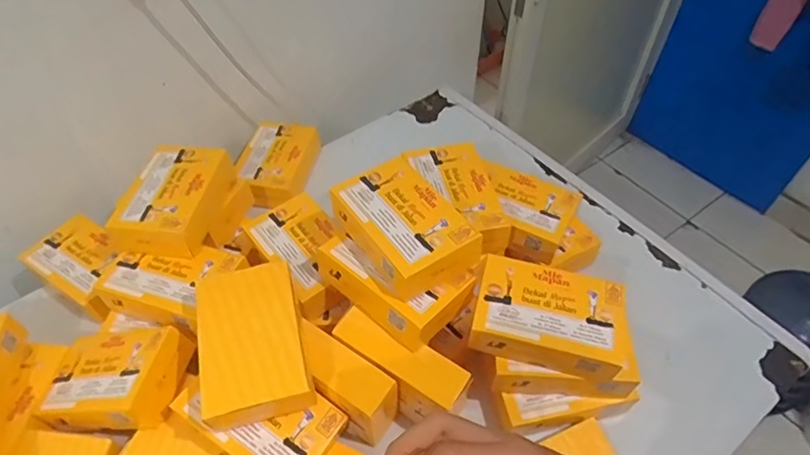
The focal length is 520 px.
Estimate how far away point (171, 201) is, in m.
0.687
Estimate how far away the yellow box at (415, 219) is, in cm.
60.1
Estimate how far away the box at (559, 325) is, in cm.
58.2
